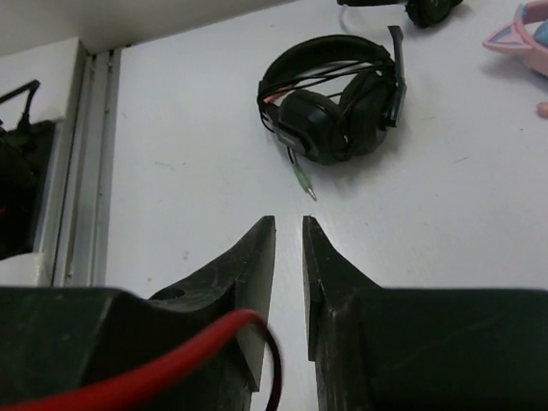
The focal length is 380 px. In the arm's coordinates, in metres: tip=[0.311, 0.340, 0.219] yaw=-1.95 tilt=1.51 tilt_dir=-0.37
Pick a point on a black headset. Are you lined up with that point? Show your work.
Black headset: at (328, 132)
Spot straight below the gripper: (324, 345)
Offset right in the picture ≈ 0.014 m
Offset up in the picture ≈ 0.171 m
Picture right, in the arm's axes = (cos(yaw), sin(yaw)) = (cos(-1.95), sin(-1.95)) = (-0.370, -0.929)
Picture up, in the arm's axes = (-sin(yaw), cos(yaw)) = (0.929, -0.370)
Move = offset right * picture right + offset up * picture up = 0.014 * (-0.370, -0.929) + 0.171 * (0.929, -0.370) = (0.154, -0.076) m
Goal = tip + move = (0.311, 0.340) + (0.154, -0.076) = (0.465, 0.264) m
Distance to move = sqrt(0.154^2 + (-0.076)^2) = 0.172 m
Lined up (within 0.02 m)? 0.172 >= 0.02, so no
